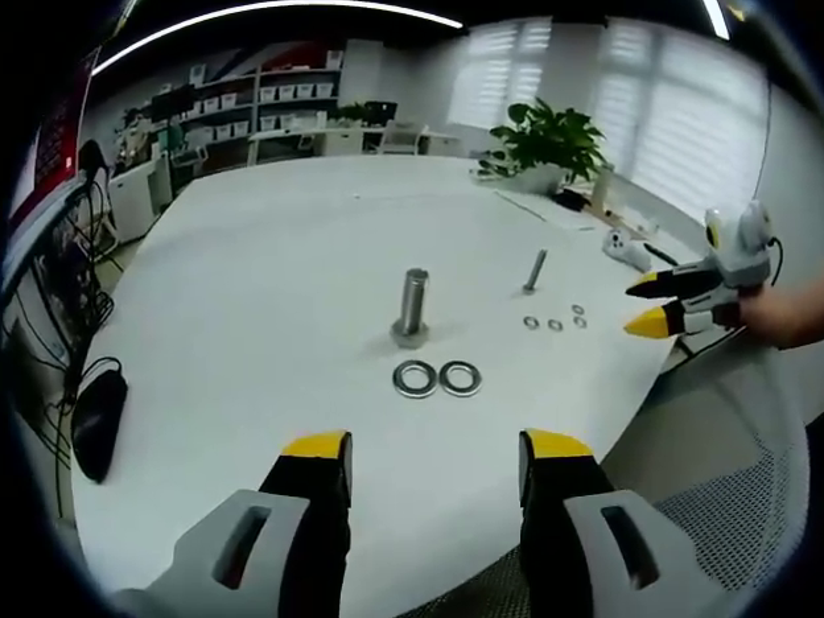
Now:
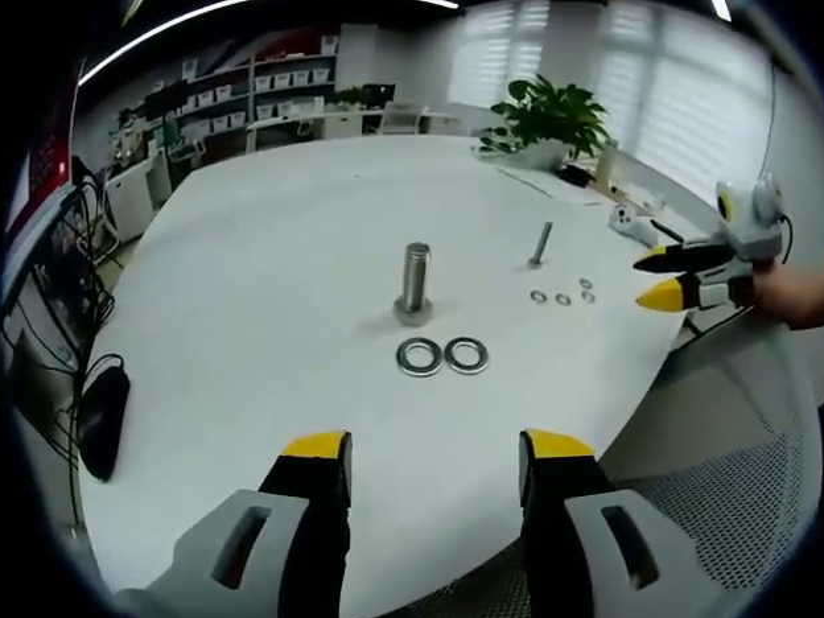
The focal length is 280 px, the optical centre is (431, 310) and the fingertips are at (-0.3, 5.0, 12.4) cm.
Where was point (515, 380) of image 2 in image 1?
[507, 403]
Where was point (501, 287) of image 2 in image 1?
[496, 312]
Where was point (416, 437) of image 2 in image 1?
[412, 455]
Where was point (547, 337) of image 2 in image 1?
[539, 362]
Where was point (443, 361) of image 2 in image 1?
[437, 383]
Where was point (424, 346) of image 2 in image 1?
[420, 369]
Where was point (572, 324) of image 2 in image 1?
[564, 349]
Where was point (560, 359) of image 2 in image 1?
[551, 383]
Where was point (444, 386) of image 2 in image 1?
[439, 408]
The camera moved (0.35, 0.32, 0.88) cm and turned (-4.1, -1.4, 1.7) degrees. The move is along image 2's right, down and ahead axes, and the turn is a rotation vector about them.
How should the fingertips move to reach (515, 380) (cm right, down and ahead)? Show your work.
Match in image 1: (507, 403)
Lens distortion: small
With the camera's turn undone = (507, 403) rotated by (4.1, 1.4, -1.7) degrees = (515, 379)
Parallax in y = 379 - 380 = -1 px, too small to triangulate
Depth ≈ 20.7 cm
Right of the camera ≈ 6.5 cm
Down from the camera ≈ 5.5 cm
Offset = (right, down, depth) - fingertips = (6.5, 5.5, 20.7) - (-0.3, 5.0, 12.4) = (6.8, 0.5, 8.3) cm
Between the fingers? no
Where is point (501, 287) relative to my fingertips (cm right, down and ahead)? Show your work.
Match in image 1: (496, 312)
Lens distortion: small
With the camera's turn undone = (496, 312) rotated by (4.1, 1.4, -1.7) degrees = (503, 290)
Parallax in y = 290 - 287 = 3 px, too small to triangulate
Depth ≈ 29.3 cm
Right of the camera = (x - centre x) × depth / focal length = (501 - 431) × 29.3 / 280 = 7.3 cm
Down from the camera = (y - centre y) × depth / focal length = (287 - 310) × 29.3 / 280 = -2.4 cm
Offset = (right, down, depth) - fingertips = (7.3, -2.4, 29.3) - (-0.3, 5.0, 12.4) = (7.6, -7.4, 16.9) cm
Between the fingers? no
